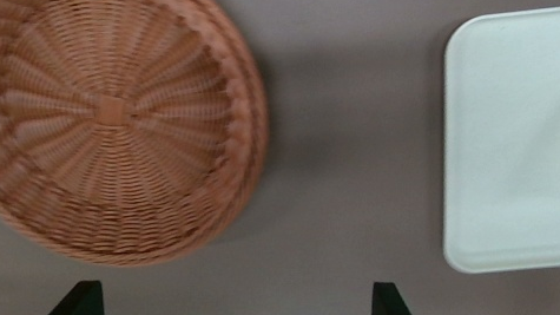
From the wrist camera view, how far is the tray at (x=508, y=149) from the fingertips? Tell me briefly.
About 37.2 cm from the tray at (x=508, y=149).

